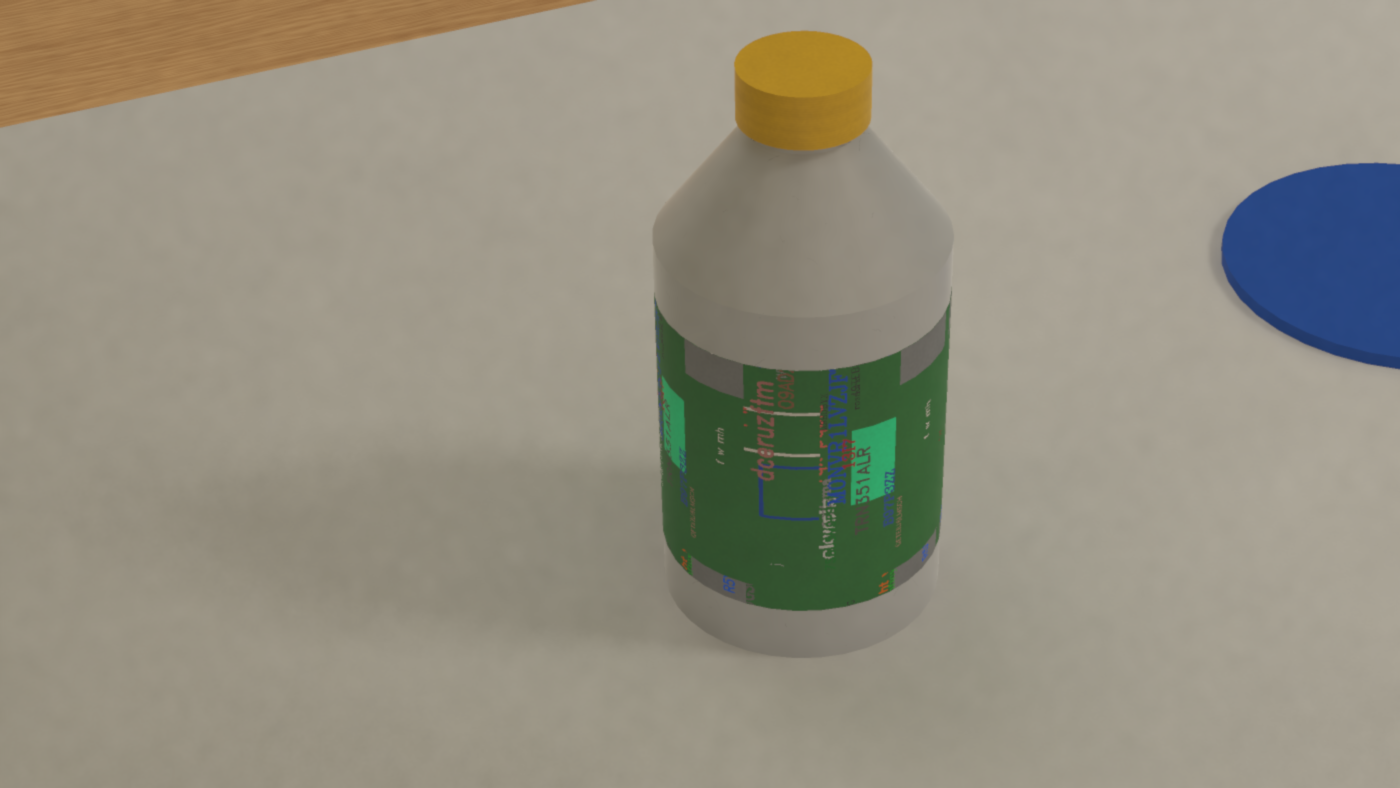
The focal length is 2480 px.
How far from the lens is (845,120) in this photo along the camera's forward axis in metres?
0.532

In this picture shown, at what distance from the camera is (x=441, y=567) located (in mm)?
624

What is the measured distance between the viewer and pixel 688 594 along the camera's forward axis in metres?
0.601

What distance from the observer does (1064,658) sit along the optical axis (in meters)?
0.592

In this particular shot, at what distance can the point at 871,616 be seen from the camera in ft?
1.939

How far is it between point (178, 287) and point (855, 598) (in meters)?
0.251

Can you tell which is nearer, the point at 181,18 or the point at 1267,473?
the point at 1267,473

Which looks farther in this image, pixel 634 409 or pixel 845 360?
pixel 634 409

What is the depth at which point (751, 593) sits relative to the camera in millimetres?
585

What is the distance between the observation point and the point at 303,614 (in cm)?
61.0

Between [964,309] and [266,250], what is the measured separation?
0.209m

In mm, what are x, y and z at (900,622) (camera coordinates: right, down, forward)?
(48, 55, 599)

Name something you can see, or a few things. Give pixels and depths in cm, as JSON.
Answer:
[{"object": "bottle", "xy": [802, 365], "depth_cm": 54.3}]

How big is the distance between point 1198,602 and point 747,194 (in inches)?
6.34

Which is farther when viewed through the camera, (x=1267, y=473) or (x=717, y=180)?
(x=1267, y=473)

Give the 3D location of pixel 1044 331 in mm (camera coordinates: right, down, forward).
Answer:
(97, -18, 702)

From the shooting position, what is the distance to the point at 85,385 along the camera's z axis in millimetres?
690

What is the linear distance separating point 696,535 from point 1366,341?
0.711 feet
